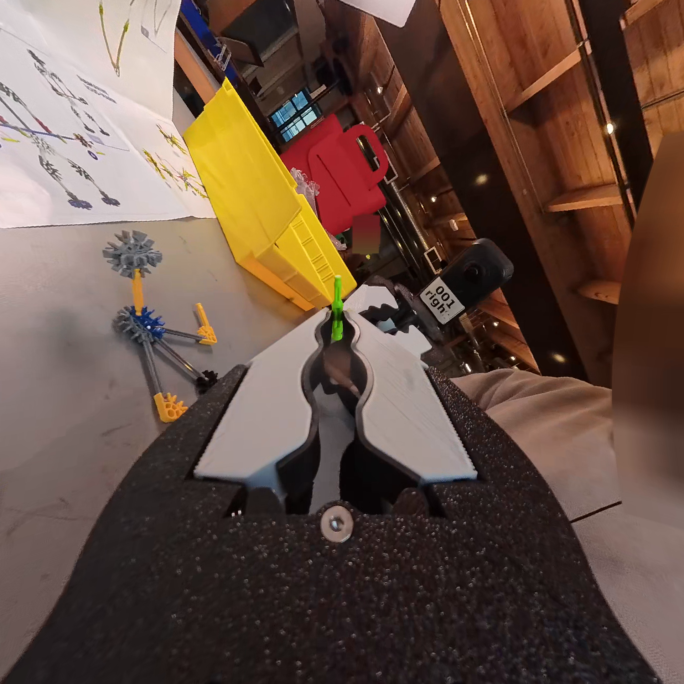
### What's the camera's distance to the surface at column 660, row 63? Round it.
The camera is 206 cm from the surface at column 660, row 63.

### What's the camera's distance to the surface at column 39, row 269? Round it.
The camera is 13 cm from the surface at column 39, row 269.

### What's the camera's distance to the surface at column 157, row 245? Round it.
The camera is 22 cm from the surface at column 157, row 245.

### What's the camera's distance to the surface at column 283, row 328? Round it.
The camera is 37 cm from the surface at column 283, row 328.

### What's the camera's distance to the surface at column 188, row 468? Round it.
The camera is 7 cm from the surface at column 188, row 468.

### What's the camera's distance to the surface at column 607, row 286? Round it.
The camera is 345 cm from the surface at column 607, row 286.

